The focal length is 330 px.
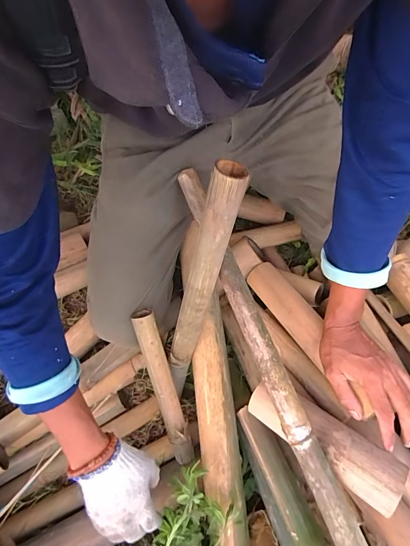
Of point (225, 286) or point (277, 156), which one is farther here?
point (277, 156)

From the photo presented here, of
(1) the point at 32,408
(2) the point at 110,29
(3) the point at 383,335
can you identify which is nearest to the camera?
(2) the point at 110,29

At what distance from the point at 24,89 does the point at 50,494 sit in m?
0.677

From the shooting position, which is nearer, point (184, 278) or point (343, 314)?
point (343, 314)

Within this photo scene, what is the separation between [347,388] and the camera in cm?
45.5

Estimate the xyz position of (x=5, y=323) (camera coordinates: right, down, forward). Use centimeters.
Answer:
(-20.9, 5.3, 34.4)

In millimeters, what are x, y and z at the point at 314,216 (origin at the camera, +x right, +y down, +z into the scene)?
(197, -102, 592)

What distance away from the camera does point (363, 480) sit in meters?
0.399

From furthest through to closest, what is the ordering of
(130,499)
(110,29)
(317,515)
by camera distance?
1. (317,515)
2. (130,499)
3. (110,29)

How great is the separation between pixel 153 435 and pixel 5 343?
0.409 m

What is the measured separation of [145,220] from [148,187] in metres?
0.051

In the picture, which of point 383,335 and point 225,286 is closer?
point 225,286

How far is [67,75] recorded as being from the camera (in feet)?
0.746

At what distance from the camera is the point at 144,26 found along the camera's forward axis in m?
0.155

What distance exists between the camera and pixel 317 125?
54.0 centimetres

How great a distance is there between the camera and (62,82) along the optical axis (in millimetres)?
231

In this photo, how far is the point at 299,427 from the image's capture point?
16.40 inches

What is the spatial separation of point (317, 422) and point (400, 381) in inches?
5.14

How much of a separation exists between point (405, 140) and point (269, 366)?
297 mm

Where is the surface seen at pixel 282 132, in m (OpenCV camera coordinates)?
(0.127, -0.229, 0.537)

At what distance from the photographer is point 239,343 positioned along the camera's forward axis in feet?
2.119

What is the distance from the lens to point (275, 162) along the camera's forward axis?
563 mm

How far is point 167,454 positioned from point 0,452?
0.938 ft
